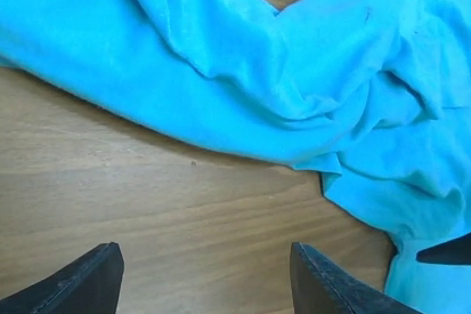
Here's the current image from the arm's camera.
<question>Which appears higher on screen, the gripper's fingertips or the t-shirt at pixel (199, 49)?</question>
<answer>The t-shirt at pixel (199, 49).</answer>
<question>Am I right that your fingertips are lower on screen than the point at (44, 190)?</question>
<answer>Yes.</answer>
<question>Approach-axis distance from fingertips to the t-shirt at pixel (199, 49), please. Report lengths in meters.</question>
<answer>0.112 m.</answer>
